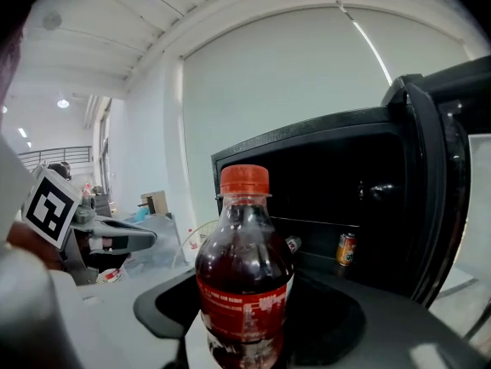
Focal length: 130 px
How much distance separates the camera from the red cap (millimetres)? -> around 67mm
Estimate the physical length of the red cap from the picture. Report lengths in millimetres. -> around 27mm
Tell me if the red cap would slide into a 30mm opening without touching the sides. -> yes
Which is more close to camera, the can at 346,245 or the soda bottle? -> the soda bottle
